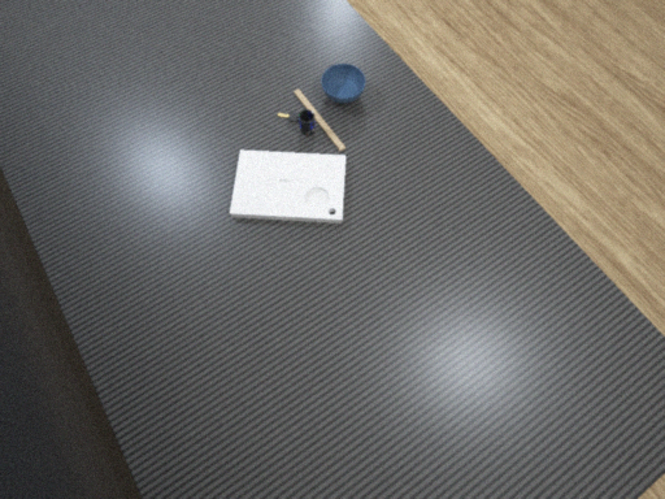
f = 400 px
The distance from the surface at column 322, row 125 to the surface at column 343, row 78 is 0.127 meters.
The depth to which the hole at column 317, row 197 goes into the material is 0.008 meters.
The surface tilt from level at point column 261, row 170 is 0 deg.
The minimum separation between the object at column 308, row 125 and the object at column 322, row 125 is 0.012 meters.
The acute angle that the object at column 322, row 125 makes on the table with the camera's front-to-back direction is 34 deg.
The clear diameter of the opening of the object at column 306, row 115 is 0.028 meters.
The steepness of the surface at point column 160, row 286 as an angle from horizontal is 0 deg.
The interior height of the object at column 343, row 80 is 0.034 meters.
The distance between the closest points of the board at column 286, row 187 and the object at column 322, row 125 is 0.020 meters.
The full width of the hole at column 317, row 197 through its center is 0.046 meters.
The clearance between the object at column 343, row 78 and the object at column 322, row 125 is 0.036 meters.
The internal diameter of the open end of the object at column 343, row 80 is 0.088 meters.
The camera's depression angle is 69 deg.
